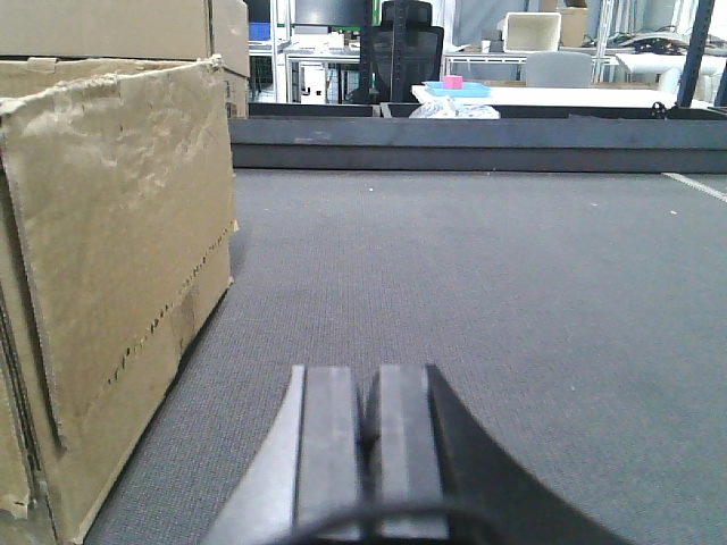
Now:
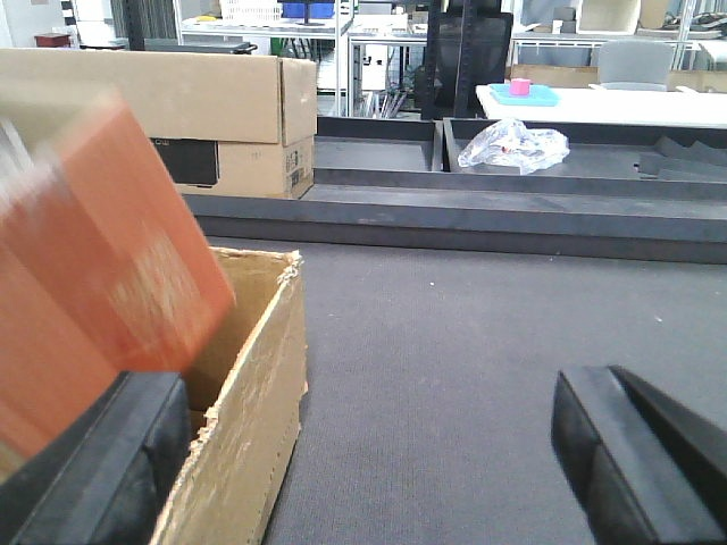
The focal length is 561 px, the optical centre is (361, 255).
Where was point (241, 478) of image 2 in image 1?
[152, 213]
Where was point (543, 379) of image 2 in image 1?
[484, 242]
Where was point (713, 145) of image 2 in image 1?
[635, 122]
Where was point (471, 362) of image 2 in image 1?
[413, 235]
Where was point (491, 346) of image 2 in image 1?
[432, 225]
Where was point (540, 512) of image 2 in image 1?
[486, 322]
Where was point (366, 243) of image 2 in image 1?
[303, 166]
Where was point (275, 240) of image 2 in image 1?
hidden
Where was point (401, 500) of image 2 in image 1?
[341, 320]
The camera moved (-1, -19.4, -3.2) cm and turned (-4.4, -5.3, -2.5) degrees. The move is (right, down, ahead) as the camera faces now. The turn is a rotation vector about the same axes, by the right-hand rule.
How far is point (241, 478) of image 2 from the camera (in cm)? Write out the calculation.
Match in image 1: (152, 213)
Lens distortion: small
With the camera's turn undone = (152, 213) rotated by (4.4, 5.3, 2.5) degrees = (211, 163)
Parallax in y = 163 − 478 = -315 px
Pixels from centre = 163 − 255 = -92 px
Depth = (focal length × move down − pixels from centre × move ahead) ÷ parallax = (561 × (-19.4) − (-92) × (-3.2)) ÷ (-315) = (-10883.4 − 294.4) ÷ (-315) = -11177.8 ÷ (-315) = 35.5 cm
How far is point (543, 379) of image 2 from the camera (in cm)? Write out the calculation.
Match in image 1: (484, 242)
Lens distortion: small
With the camera's turn undone = (484, 242) rotated by (4.4, 5.3, 2.5) degrees = (542, 205)
Parallax in y = 205 − 379 = -174 px
Pixels from centre = 205 − 255 = -50 px
Depth = (focal length × move down − pixels from centre × move ahead) ÷ parallax = (561 × (-19.4) − (-50) × (-3.2)) ÷ (-174) = (-10883.4 − 160) ÷ (-174) = -11043.4 ÷ (-174) = 63.5 cm
